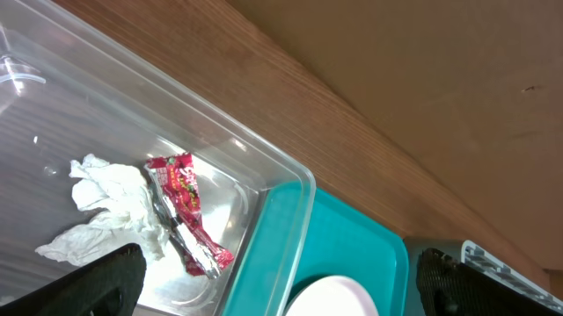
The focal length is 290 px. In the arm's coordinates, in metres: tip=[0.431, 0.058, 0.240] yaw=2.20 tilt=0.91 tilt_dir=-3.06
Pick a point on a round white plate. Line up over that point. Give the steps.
Round white plate: at (335, 297)
Where the gripper would land: (150, 245)
Gap right in the image ≈ 0.254 m
Gap up in the image ≈ -0.070 m
Image right, in the arm's axes = (cos(yaw), sin(yaw)) = (cos(2.20), sin(2.20)) = (-0.589, 0.808)
Image up, in the arm's axes = (-sin(yaw), cos(yaw)) = (-0.808, -0.589)
Move = gap right × image right + gap up × image up = 0.254 × (-0.589, 0.808) + (-0.070) × (-0.808, -0.589) = (-0.093, 0.246) m
Target = tip + move = (0.431, 0.058) + (-0.093, 0.246) = (0.338, 0.304) m
Distance to move = √((-0.093)² + 0.246²) = 0.263 m
Lined up to begin with (within 0.02 m)? 0.263 ≥ 0.02, so no
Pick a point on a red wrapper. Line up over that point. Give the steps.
Red wrapper: at (172, 167)
Where the gripper would land: (150, 245)
Gap right in the image ≈ 0.010 m
Gap up in the image ≈ 0.078 m
Image right, in the arm's axes = (cos(yaw), sin(yaw)) = (cos(2.20), sin(2.20)) = (-0.589, 0.808)
Image up, in the arm's axes = (-sin(yaw), cos(yaw)) = (-0.808, -0.589)
Move = gap right × image right + gap up × image up = 0.010 × (-0.589, 0.808) + 0.078 × (-0.808, -0.589) = (-0.069, -0.038) m
Target = tip + move = (0.431, 0.058) + (-0.069, -0.038) = (0.362, 0.020) m
Distance to move = √((-0.069)² + (-0.038)²) = 0.079 m
Lined up to begin with (within 0.02 m)? 0.079 ≥ 0.02, so no
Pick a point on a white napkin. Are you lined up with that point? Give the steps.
White napkin: at (110, 189)
Where the gripper would land: (150, 245)
Gap right in the image ≈ -0.043 m
Gap up in the image ≈ 0.052 m
Image right, in the arm's axes = (cos(yaw), sin(yaw)) = (cos(2.20), sin(2.20)) = (-0.589, 0.808)
Image up, in the arm's axes = (-sin(yaw), cos(yaw)) = (-0.808, -0.589)
Move = gap right × image right + gap up × image up = -0.043 × (-0.589, 0.808) + 0.052 × (-0.808, -0.589) = (-0.017, -0.065) m
Target = tip + move = (0.431, 0.058) + (-0.017, -0.065) = (0.414, -0.007) m
Distance to move = √((-0.017)² + (-0.065)²) = 0.067 m
Lined up (within 0.02 m)? 0.067 ≥ 0.02, so no
